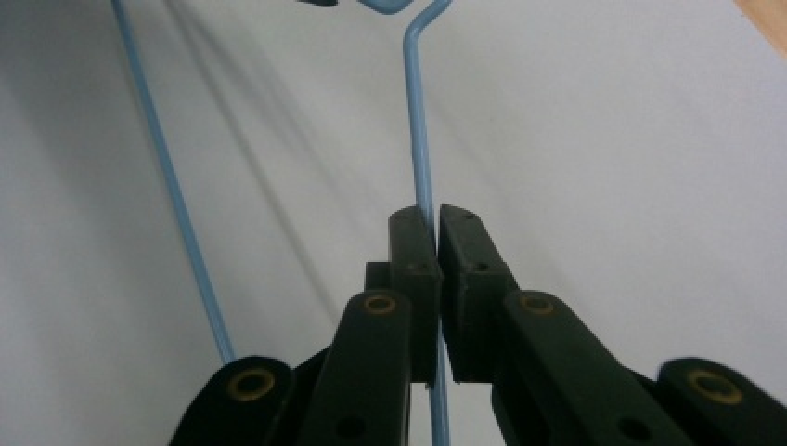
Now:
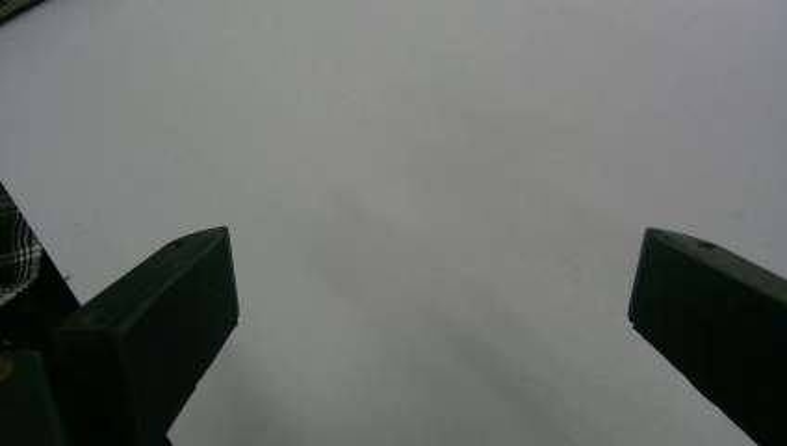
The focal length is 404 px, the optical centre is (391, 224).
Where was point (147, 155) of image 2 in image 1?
[68, 293]
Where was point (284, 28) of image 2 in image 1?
[287, 156]
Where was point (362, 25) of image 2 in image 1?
[380, 195]
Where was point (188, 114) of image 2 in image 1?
[134, 247]
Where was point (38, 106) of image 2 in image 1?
out of view
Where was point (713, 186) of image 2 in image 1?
out of view
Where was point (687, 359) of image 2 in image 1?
on the gripper
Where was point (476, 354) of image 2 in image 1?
out of view
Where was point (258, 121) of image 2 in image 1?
[218, 296]
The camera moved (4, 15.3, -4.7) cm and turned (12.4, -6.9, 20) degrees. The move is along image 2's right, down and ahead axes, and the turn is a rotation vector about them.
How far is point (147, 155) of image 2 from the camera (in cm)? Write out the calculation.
Match in image 1: (68, 293)
Lens distortion: small
With the camera's turn undone = (68, 293) rotated by (-12.4, 6.9, -20) degrees = (173, 479)
Disparity in y = 479 - 155 = 324 px
Pixels from centre = 479 - 224 = 255 px
Depth = (focal length * move down - pixels from centre * move ahead) / disparity = (404 * 15.3 - 255 * (-4.7)) / 324 = (6181.2 - (-1198.5)) / 324 = 7379.7 / 324 = 22.8 cm
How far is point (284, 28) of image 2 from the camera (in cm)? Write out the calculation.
Match in image 1: (287, 156)
Lens distortion: small
With the camera's turn undone = (287, 156) rotated by (-12.4, 6.9, -20) degrees = (336, 273)
Disparity in y = 273 - 28 = 245 px
Pixels from centre = 273 - 224 = 49 px
Depth = (focal length * move down - pixels from centre * move ahead) / disparity = (404 * 15.3 - 49 * (-4.7)) / 245 = (6181.2 - (-230.3)) / 245 = 6411.5 / 245 = 26.2 cm
